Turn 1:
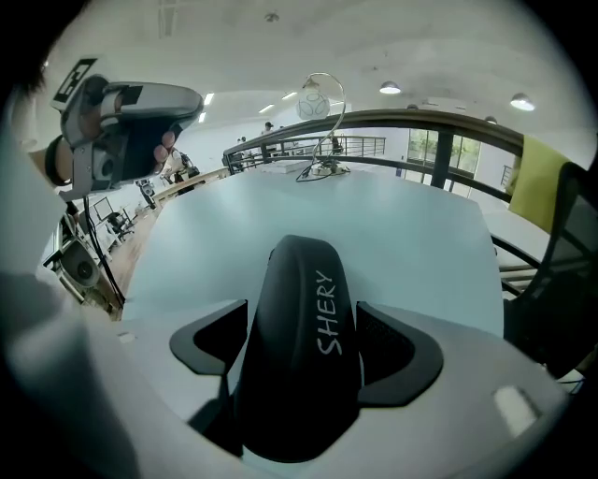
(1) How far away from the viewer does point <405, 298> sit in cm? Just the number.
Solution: 11.2
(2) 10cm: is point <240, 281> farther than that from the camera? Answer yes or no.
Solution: Yes
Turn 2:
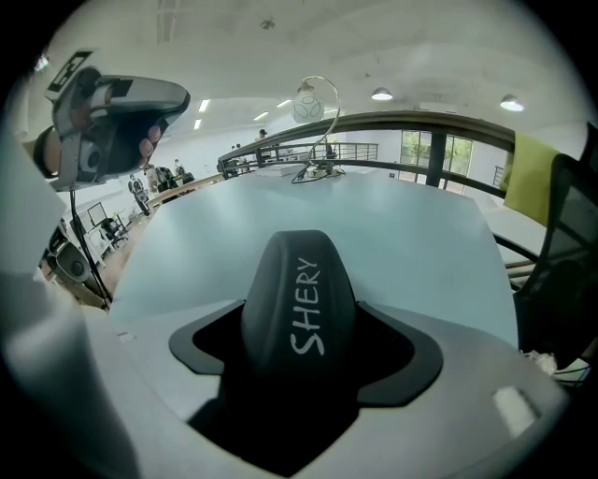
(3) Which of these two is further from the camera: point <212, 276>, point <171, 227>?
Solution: point <171, 227>
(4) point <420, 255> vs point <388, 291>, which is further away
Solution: point <420, 255>
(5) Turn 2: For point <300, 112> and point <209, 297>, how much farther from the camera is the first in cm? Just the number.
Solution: 29.7
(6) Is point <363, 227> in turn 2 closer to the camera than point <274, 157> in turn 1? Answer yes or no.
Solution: Yes
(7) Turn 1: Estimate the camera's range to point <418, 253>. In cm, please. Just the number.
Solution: 15.5
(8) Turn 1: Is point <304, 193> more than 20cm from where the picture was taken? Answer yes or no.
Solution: Yes
